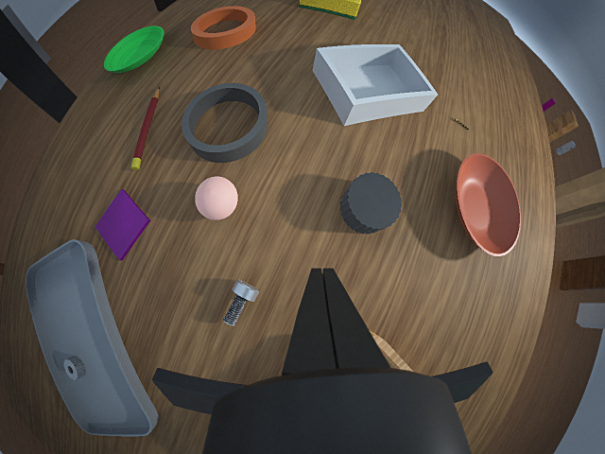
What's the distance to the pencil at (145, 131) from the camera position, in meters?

0.224 m.

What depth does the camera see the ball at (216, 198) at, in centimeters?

18.9 cm.

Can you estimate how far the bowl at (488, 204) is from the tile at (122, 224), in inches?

17.7 in.

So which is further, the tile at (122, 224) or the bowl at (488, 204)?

The bowl.

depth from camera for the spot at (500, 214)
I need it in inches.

9.9 in.

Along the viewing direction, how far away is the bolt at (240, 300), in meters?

0.198 m.

